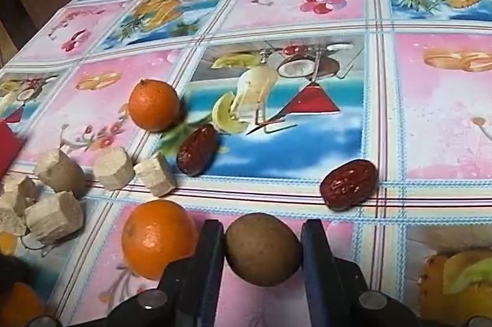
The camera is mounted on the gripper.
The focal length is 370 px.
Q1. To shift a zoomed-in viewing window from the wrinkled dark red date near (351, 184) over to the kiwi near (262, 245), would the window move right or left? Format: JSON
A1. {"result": "left"}

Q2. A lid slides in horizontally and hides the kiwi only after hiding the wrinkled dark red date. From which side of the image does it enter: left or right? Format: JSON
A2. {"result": "right"}

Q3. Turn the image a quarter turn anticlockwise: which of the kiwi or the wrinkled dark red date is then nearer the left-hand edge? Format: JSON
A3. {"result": "the wrinkled dark red date"}

